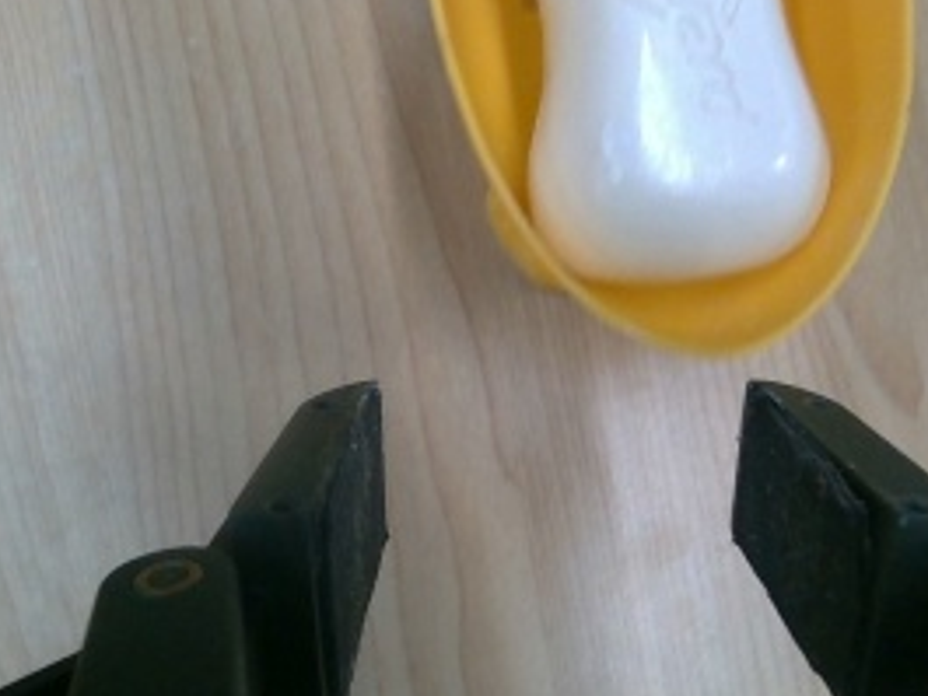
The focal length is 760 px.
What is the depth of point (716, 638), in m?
0.172
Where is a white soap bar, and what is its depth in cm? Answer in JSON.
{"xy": [677, 148], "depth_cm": 12.1}
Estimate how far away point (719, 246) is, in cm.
12.6
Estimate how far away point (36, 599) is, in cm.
16.6
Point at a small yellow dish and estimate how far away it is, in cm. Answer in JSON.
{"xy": [709, 316], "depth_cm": 12.6}
